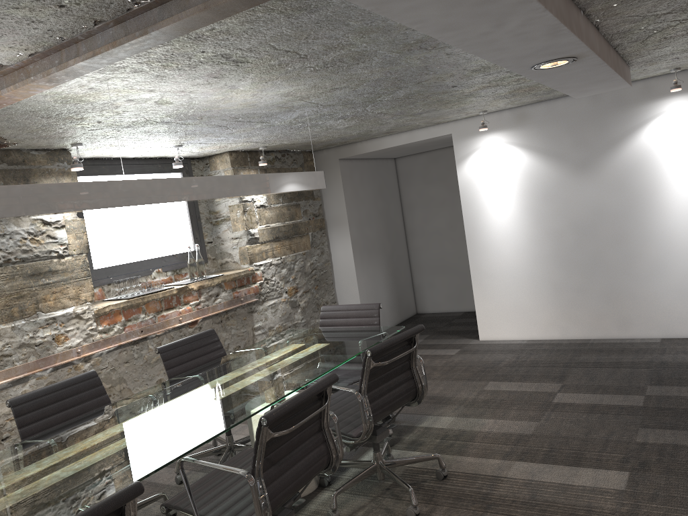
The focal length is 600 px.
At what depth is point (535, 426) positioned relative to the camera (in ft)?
11.9

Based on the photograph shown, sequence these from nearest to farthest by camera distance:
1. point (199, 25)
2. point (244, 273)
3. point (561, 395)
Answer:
point (199, 25), point (561, 395), point (244, 273)

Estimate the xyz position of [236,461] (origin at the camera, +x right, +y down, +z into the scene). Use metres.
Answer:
(-0.46, 0.88, 2.58)

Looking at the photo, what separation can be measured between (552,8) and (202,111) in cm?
208

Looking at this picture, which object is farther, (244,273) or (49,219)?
(244,273)

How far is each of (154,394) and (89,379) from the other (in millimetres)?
412

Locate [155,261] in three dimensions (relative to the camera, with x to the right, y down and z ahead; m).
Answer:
(-1.58, 0.03, 4.99)

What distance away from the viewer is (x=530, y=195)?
17.8 feet

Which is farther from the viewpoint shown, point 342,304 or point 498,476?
point 342,304

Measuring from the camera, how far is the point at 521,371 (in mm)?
4723

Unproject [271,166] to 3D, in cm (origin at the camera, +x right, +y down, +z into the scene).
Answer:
(-71, -89, 585)

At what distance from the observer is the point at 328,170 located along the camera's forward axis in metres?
6.48

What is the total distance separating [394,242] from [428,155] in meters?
1.15

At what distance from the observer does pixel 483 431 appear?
144 inches

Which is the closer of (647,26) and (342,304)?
(647,26)

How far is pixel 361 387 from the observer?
9.04 ft

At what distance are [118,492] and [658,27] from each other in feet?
10.5

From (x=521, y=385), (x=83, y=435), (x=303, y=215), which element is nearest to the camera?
(x=83, y=435)

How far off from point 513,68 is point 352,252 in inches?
150

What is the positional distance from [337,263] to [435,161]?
184 centimetres

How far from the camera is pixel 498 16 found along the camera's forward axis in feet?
6.25

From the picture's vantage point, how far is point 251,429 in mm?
3186

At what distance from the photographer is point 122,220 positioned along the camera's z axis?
4784 millimetres
